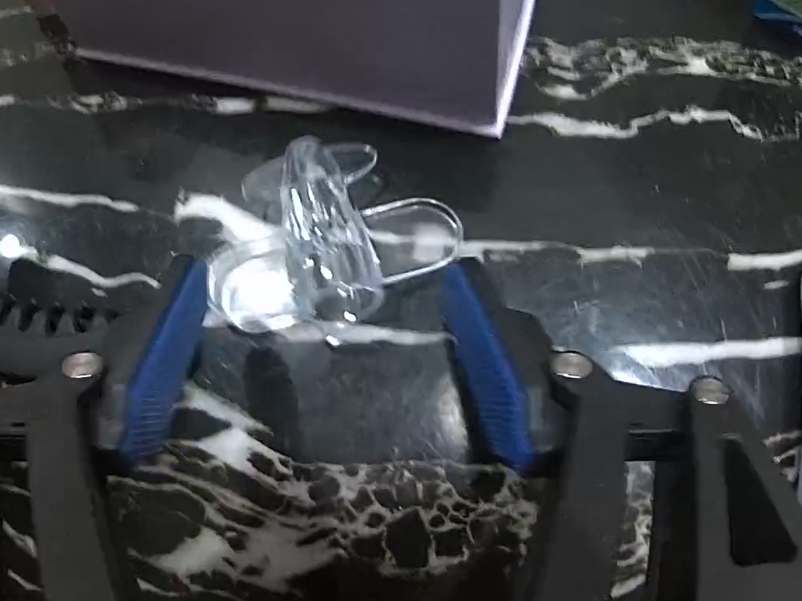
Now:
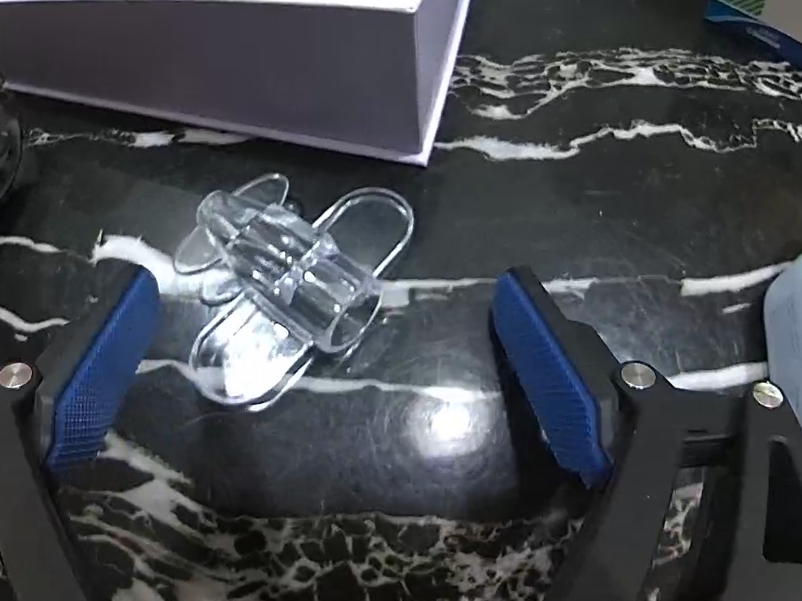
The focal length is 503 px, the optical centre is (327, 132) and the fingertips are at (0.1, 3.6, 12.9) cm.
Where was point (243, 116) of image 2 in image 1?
[323, 85]
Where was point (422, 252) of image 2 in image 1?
[496, 216]
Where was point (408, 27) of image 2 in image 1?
[494, 5]
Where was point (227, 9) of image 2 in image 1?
out of view
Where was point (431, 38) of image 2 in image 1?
[507, 18]
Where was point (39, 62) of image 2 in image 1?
[116, 29]
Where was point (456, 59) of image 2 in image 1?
[526, 40]
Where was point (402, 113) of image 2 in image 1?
[479, 88]
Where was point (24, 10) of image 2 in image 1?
out of view
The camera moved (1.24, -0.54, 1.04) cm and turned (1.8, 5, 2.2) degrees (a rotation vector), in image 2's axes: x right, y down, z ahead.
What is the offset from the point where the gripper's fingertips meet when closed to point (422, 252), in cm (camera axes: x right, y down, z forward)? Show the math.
Same point in image 1: (496, 216)
Lens distortion: too large to triangulate
Depth: about 13.8 cm
Right of the camera = (x - centre x) * depth / focal length = (422 - 327) * 13.8 / 503 = 2.6 cm
Down from the camera = (y - centre y) * depth / focal length = (252 - 132) * 13.8 / 503 = 3.3 cm
Offset = (right, down, depth) - fingertips = (2.6, 3.3, 13.8) - (0.1, 3.6, 12.9) = (2.5, -0.3, 0.9) cm
Between the fingers? maybe
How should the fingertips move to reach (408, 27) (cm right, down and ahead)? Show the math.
Same point in image 1: (494, 5)
Lens distortion: too large to triangulate
Depth: about 12.0 cm
Right of the camera = (x - centre x) * depth / focal length = (408 - 327) * 12.0 / 503 = 1.9 cm
Down from the camera = (y - centre y) * depth / focal length = (27 - 132) * 12.0 / 503 = -2.5 cm
Offset = (right, down, depth) - fingertips = (1.9, -2.5, 12.0) - (0.1, 3.6, 12.9) = (1.8, -6.1, -0.9) cm
Between the fingers? no
